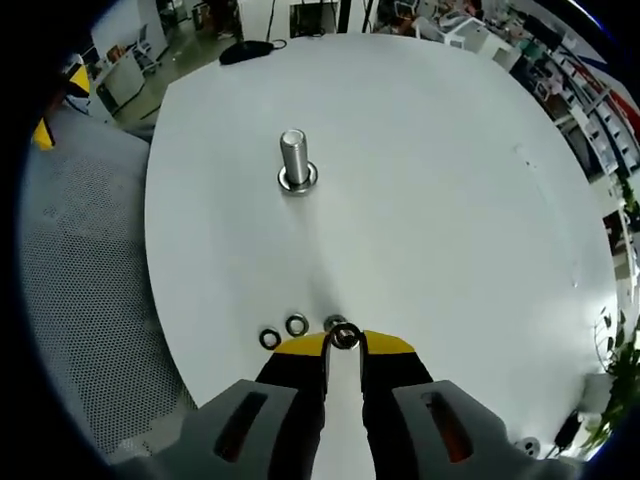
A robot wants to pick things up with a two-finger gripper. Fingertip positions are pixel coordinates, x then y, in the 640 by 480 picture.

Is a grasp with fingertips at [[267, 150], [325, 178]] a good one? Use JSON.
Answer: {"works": true}

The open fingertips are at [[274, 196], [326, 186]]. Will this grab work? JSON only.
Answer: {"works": false, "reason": "misses"}

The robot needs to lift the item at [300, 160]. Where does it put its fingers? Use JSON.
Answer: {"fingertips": [[271, 167], [320, 158]]}

